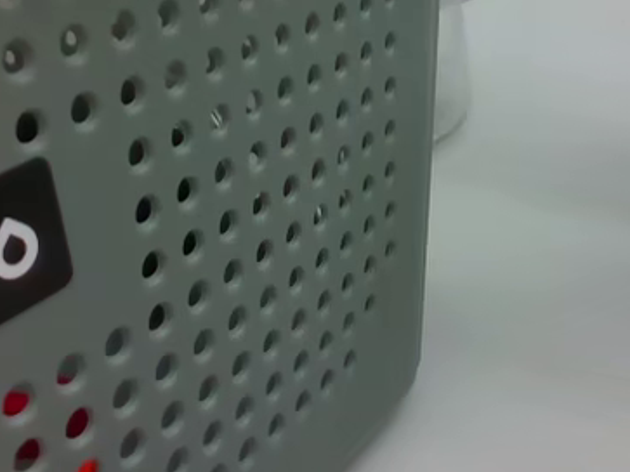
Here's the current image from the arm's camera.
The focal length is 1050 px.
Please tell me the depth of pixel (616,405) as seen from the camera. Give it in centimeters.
30.1 centimeters
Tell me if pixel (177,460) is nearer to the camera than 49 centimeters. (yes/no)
yes
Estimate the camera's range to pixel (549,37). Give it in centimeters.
66.2 centimeters
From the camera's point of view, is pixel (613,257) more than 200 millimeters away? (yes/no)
yes
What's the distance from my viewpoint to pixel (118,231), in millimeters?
172 millimeters
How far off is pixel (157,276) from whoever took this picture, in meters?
0.184 meters
